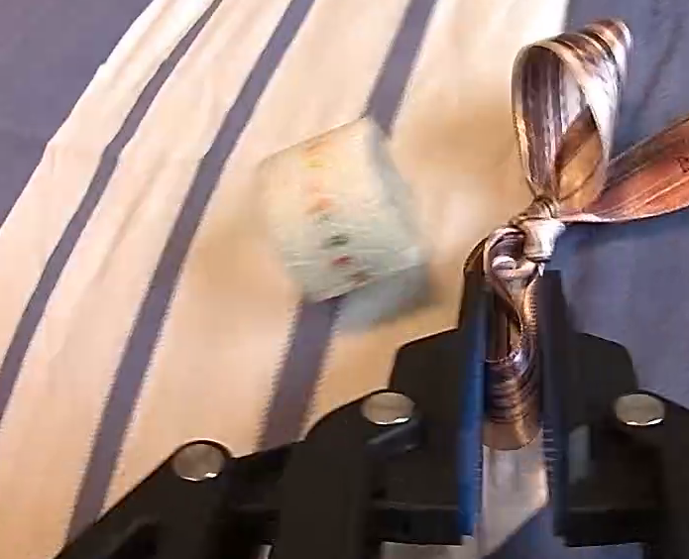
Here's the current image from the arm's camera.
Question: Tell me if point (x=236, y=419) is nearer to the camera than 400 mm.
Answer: Yes

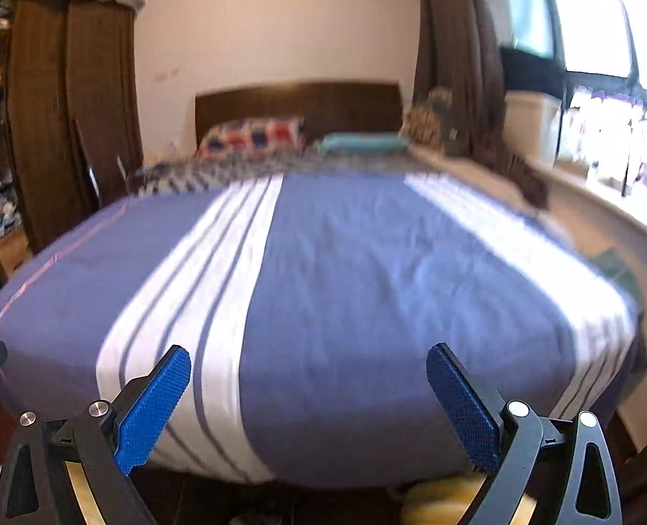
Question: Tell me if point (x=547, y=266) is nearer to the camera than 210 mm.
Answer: No

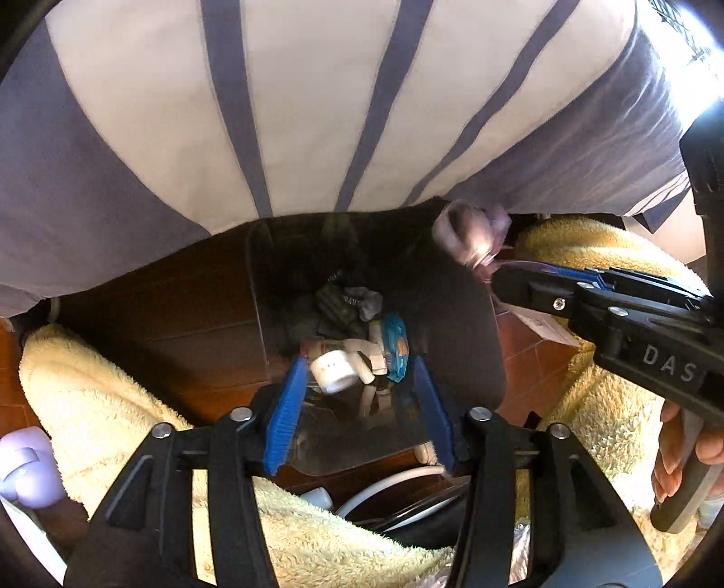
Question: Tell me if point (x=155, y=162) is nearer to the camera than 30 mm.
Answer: No

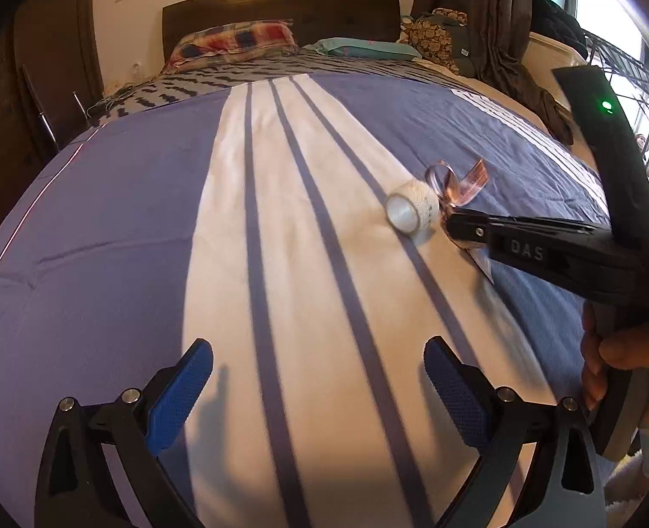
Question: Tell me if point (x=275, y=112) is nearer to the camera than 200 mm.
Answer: No

